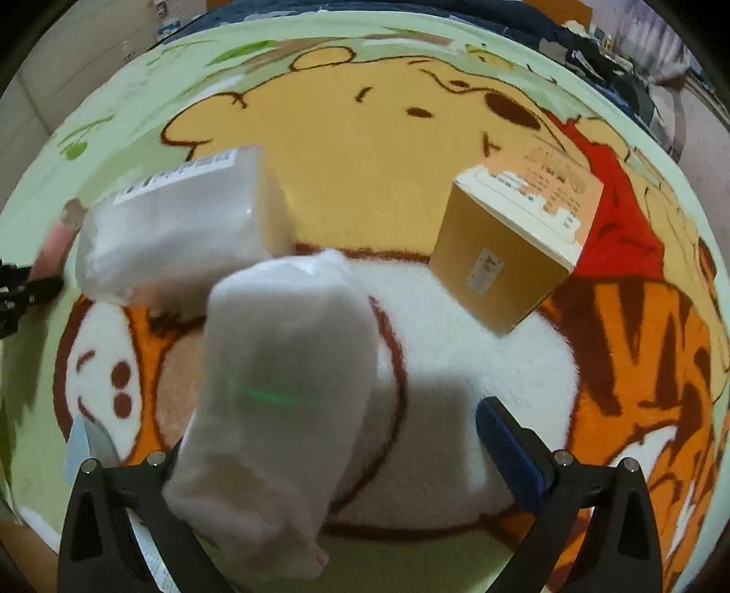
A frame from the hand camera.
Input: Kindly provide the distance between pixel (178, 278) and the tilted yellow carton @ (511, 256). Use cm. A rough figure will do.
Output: 10 cm
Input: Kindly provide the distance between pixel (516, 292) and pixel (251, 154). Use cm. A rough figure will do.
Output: 9 cm
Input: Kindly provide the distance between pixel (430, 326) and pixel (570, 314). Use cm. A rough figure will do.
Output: 7 cm
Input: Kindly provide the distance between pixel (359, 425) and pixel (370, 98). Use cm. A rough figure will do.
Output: 20 cm
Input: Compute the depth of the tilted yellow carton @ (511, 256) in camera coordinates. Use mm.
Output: 73 mm
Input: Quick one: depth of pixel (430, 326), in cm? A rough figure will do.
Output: 10 cm
